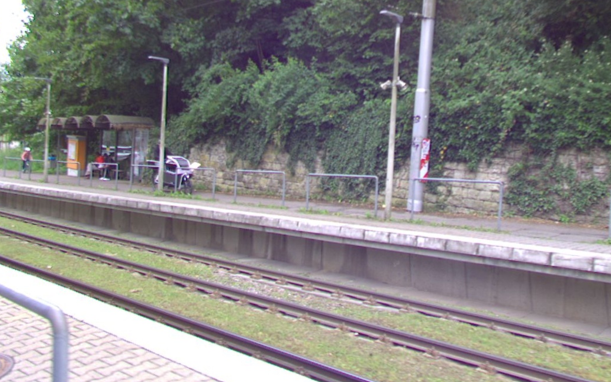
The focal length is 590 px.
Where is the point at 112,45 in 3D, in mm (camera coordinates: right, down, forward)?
(-7814, -5795, 24133)

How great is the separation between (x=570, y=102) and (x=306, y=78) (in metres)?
8.03

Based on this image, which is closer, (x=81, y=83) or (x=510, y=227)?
(x=510, y=227)

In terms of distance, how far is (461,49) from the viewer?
47.2 feet

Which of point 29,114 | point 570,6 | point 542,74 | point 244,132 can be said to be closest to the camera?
point 570,6

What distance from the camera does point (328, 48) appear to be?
726 inches

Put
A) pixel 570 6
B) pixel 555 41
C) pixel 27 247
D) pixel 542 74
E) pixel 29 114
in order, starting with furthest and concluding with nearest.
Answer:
pixel 29 114 → pixel 27 247 → pixel 555 41 → pixel 542 74 → pixel 570 6

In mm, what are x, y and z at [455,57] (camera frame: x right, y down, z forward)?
(3911, -3383, 14786)

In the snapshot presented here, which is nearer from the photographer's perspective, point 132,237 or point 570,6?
point 570,6

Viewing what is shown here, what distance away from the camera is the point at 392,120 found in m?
14.8

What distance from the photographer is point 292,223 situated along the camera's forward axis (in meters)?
12.3

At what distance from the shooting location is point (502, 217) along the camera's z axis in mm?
12759

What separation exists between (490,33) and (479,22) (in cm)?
54

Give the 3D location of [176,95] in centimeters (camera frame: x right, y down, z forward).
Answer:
(-569, -416, 2640)

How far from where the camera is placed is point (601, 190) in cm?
1119

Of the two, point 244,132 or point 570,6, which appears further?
point 244,132

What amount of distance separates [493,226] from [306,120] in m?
7.28

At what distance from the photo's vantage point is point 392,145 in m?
14.8

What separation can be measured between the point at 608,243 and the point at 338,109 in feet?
28.2

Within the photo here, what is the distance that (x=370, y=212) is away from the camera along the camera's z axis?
14.4m

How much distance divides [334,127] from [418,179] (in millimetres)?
3935

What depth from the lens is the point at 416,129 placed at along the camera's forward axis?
44.5 ft

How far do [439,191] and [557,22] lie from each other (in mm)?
4752
